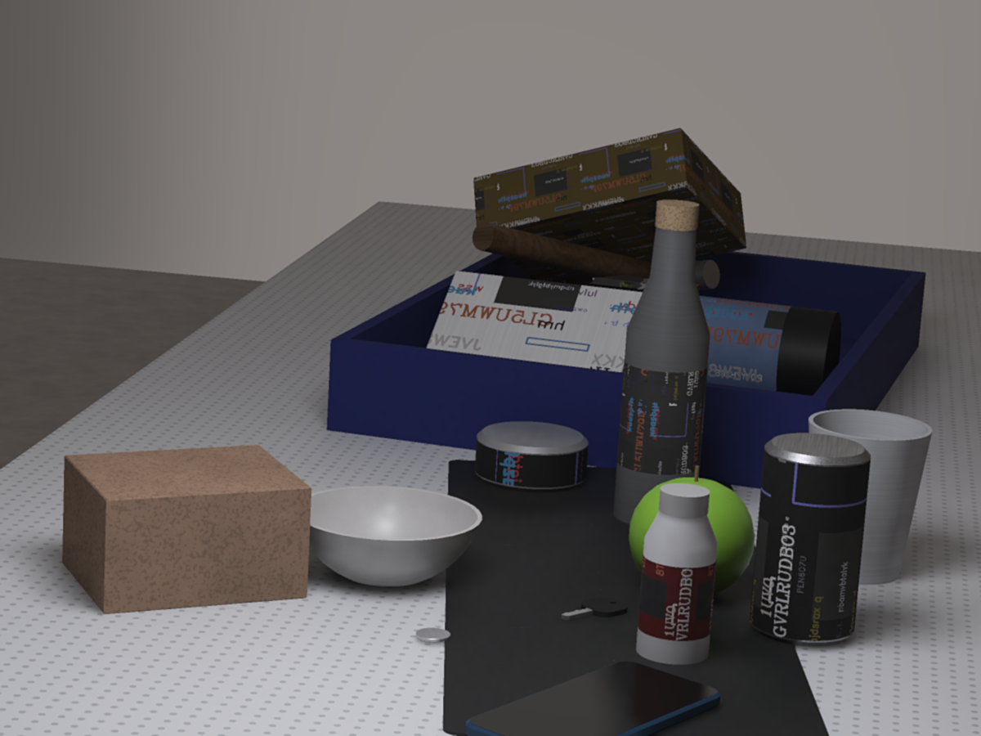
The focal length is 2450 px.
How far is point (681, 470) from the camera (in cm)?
175.3
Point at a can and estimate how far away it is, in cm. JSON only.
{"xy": [531, 456], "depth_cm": 182.1}
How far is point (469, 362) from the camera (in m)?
1.934
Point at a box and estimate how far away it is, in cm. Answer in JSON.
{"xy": [613, 199], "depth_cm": 217.8}
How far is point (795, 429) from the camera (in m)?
1.867
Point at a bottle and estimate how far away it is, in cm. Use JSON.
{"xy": [664, 366], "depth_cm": 173.3}
